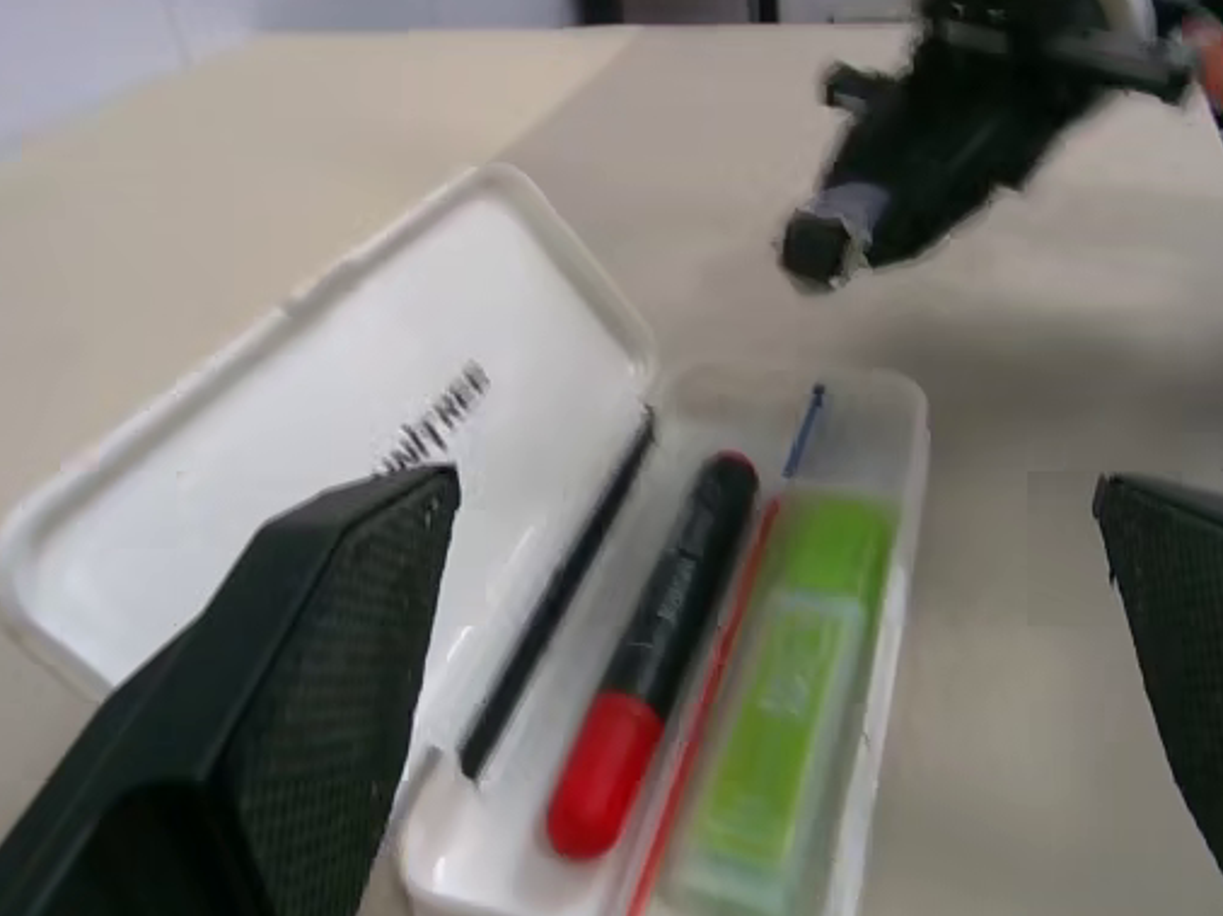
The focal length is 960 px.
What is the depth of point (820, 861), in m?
0.198
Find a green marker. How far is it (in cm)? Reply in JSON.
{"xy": [762, 793], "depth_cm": 20.2}
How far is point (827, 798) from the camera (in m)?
0.206
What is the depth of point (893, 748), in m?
0.215
